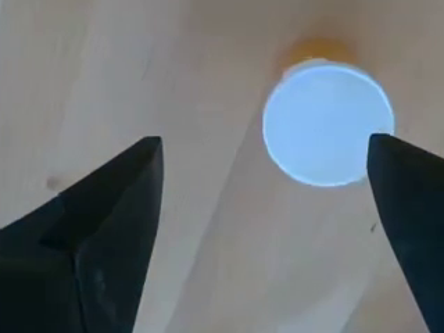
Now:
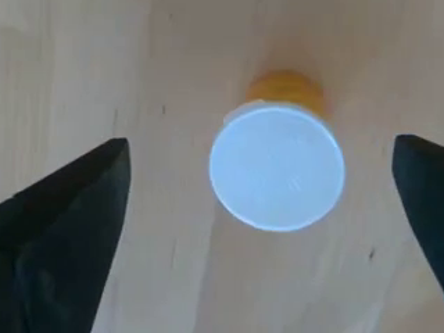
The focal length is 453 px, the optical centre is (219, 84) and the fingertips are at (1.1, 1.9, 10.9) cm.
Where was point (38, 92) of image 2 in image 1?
[72, 28]
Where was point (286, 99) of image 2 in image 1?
[341, 60]
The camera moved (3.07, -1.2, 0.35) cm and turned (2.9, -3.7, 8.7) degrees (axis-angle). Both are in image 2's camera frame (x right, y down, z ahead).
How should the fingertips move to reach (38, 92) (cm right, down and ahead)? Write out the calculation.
Match in image 1: (72, 28)
Lens distortion: small
Corrected for the turn = (72, 28) rotated by (-2.9, 3.7, -8.7) degrees = (99, 72)
Shift in x = 99 − 38 = 61 px
Pixels from centre = 99 − 219 = -120 px
Depth = (focal length × move right − pixels from centre × move ahead) / shift = (453 × 3.07 − (-120) × 0.35) / 61 = (1390.71 − (-42)) / 61 = 1432.71 / 61 = 23.5 cm
Right of the camera = (x − centre x) × depth / focal length = (38 − 219) × 23.5 / 453 = -9.4 cm
Down from the camera = (y − centre y) × depth / focal length = (92 − 84) × 23.5 / 453 = 0.4 cm
From the fingertips = (right, down, depth) − fingertips = (-9.4, 0.4, 23.5) − (1.1, 1.9, 10.9) = (-10.5, -1.5, 12.6) cm
If I closed now, would that point be between the fingertips? no
